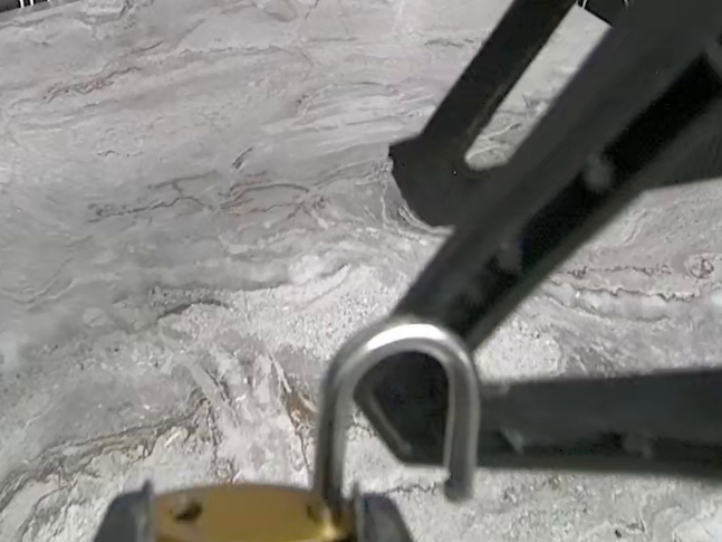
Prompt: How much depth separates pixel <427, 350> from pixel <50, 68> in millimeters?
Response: It's 408mm deeper.

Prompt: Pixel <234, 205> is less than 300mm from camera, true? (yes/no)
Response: No

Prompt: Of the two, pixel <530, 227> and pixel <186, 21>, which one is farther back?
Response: Pixel <186, 21>.

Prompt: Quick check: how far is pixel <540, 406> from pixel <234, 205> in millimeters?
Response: About 382mm.

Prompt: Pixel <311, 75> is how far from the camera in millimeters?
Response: Roughly 566mm from the viewpoint.

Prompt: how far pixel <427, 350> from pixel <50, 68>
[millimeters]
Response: Estimated: 492mm.

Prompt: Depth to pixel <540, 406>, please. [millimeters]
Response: About 101mm from the camera.

